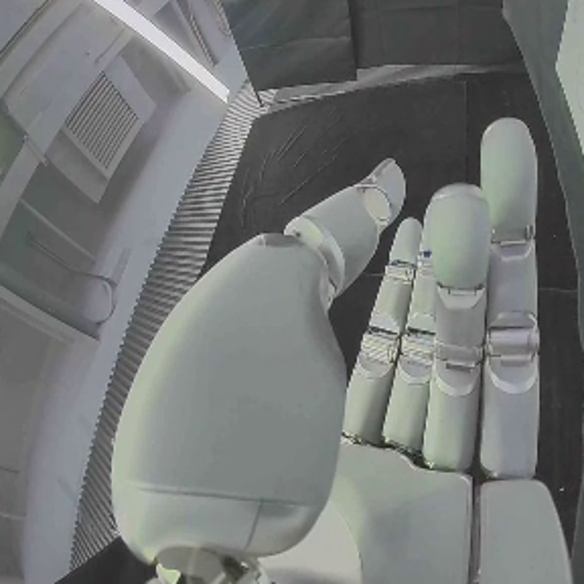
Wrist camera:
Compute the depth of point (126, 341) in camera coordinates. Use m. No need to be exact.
It's roughly 1.25 m from the lens.

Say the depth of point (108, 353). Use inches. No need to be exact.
About 50 in from the camera.

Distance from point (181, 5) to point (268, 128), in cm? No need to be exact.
Approximately 179 cm.

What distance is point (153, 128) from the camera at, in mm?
That's 1854 mm.

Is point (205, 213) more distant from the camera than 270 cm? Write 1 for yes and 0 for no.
0

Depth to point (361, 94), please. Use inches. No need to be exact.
I'd say 42 in.

